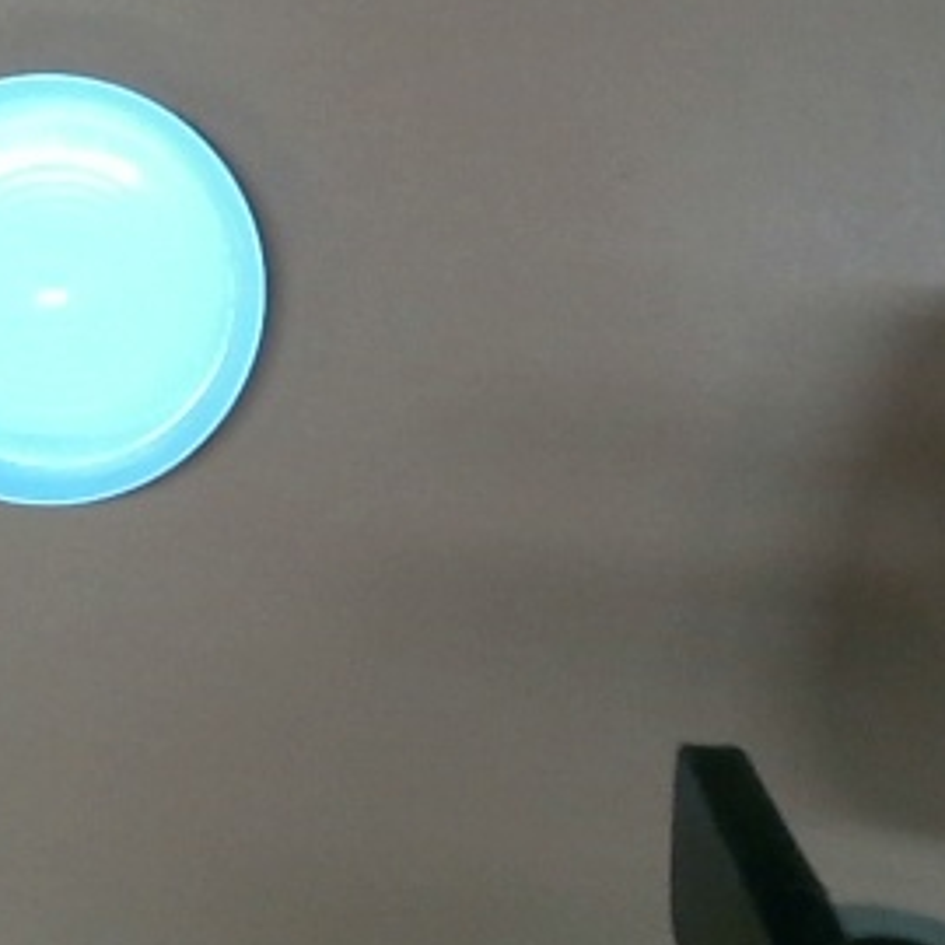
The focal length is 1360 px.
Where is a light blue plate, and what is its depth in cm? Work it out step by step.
Position in the image: (47, 250)
Edge pixels: (49, 75), (49, 502)
Apparent size = 502 - 75 = 427 px
Physical size ≈ 18.4 cm
Distance = focal length * physical size / apparent size = 1360 * 18.4 / 427 = 58.6 cm
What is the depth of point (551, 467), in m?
0.617
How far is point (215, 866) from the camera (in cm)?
61.3
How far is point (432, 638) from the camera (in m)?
0.617
